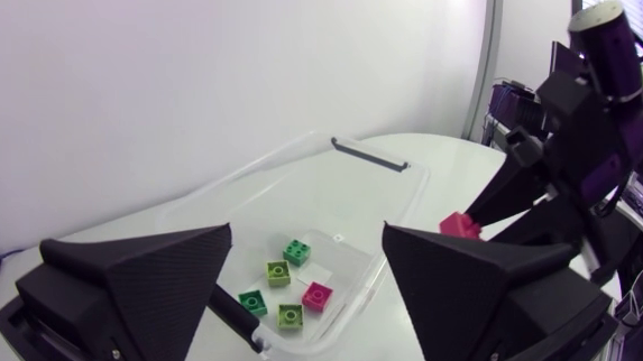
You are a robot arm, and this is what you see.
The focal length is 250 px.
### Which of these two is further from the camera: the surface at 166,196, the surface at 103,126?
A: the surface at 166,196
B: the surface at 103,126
A: the surface at 166,196

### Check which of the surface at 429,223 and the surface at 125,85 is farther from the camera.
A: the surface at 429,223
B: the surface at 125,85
A: the surface at 429,223

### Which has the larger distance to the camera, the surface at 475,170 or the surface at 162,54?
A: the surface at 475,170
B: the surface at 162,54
A: the surface at 475,170

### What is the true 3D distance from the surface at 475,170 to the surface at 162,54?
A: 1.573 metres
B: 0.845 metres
B: 0.845 metres

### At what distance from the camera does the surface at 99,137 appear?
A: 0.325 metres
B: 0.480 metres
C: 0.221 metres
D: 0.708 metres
A: 0.325 metres

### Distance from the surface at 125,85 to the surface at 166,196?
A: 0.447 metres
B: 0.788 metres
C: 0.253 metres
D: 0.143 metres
C: 0.253 metres

